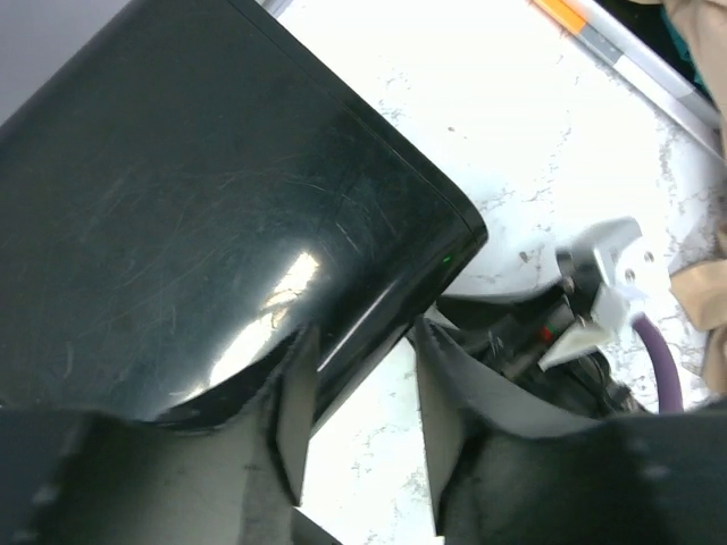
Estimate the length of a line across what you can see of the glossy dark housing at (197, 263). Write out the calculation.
Physical size ≈ 17.9 cm
Endpoints: (25, 106), (343, 397)
Size in pixels = √((343 − 25)² + (397 − 106)²) = 431 px
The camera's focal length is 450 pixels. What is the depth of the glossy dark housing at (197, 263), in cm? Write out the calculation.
Distance from the camera = focal length × physical size ÷ size in pixels = 450 × 17.9 ÷ 431 = 18.7 cm
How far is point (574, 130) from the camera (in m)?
0.387
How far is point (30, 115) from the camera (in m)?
0.179
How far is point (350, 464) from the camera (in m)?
0.362
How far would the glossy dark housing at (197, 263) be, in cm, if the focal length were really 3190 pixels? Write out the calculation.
Distance from the camera = focal length × physical size ÷ size in pixels = 3190 × 17.9 ÷ 431 = 132.5 cm
